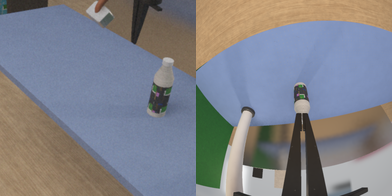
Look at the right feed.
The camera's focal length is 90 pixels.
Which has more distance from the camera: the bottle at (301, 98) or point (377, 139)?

Point (377, 139) is the farther one.

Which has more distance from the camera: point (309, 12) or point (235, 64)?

Point (309, 12) is the farther one.

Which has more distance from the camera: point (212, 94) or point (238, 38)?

Point (238, 38) is the farther one.

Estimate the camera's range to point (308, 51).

I'd estimate 30.5 cm.

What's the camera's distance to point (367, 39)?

Roughly 24.5 cm from the viewpoint.

